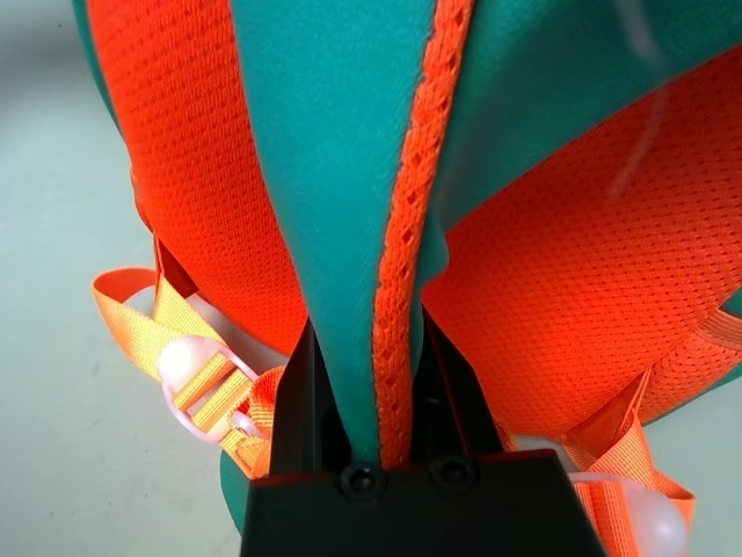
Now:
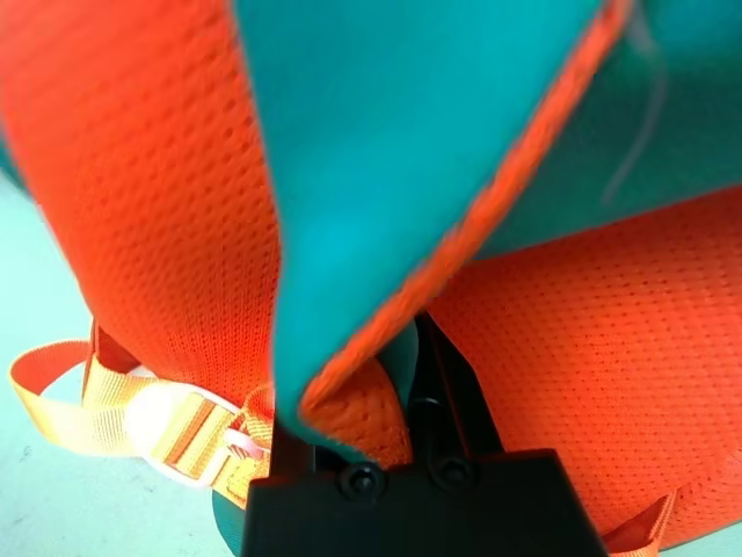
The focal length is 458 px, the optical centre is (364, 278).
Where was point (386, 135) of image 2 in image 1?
out of view
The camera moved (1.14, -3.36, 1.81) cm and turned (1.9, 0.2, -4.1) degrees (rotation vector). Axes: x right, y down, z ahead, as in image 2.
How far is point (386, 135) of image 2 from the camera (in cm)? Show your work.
In image 1: out of view, so can't triangulate
Depth by eye ≈ 6.3 cm
